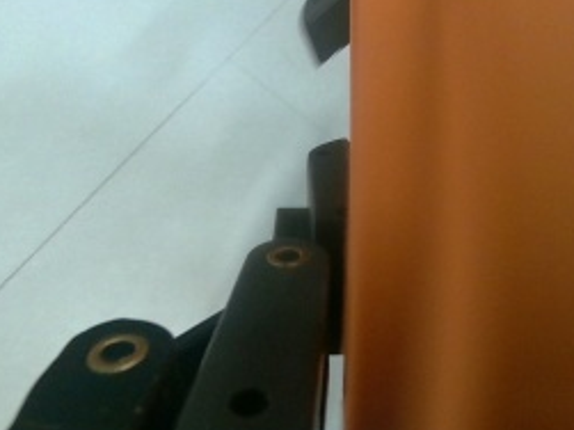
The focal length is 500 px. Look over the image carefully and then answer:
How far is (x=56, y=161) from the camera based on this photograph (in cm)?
22.4

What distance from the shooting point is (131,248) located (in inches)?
8.63

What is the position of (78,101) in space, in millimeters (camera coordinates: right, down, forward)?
(-97, -53, 243)

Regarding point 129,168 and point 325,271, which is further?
point 129,168

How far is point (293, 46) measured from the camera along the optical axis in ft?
1.094

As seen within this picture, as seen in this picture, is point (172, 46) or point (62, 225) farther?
point (172, 46)

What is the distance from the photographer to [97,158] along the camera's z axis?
233mm

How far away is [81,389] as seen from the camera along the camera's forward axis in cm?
6.0

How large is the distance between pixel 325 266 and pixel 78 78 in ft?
0.696

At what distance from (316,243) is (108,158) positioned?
16.9 cm

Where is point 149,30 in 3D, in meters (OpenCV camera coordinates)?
(-0.075, -0.102, 0.284)

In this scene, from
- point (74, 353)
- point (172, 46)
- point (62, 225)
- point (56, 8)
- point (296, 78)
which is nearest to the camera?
point (74, 353)

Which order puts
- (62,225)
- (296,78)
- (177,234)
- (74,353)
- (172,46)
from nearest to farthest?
(74,353)
(62,225)
(177,234)
(172,46)
(296,78)

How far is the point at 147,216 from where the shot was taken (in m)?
0.230

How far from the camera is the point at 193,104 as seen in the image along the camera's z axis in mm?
273

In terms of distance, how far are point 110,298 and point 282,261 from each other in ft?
0.468

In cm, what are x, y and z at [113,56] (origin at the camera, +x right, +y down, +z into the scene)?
(-8.9, -8.2, 26.4)

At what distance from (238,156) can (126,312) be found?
0.103 m

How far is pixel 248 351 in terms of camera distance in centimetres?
6.3

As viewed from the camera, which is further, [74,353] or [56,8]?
[56,8]

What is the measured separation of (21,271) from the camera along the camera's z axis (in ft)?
0.644

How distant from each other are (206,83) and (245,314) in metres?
0.235
